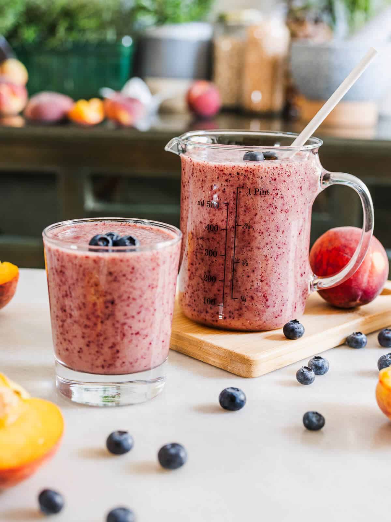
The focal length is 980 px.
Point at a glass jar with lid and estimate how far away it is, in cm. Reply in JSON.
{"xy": [266, 65], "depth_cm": 134.7}
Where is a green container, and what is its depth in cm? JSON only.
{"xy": [78, 68], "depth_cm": 139.7}
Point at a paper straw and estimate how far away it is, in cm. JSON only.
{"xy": [335, 99], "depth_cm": 74.2}
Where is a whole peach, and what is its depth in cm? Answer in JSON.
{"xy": [48, 107], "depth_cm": 125.9}
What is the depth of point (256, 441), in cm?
66.9
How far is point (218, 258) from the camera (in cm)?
75.0
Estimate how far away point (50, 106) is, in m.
1.260
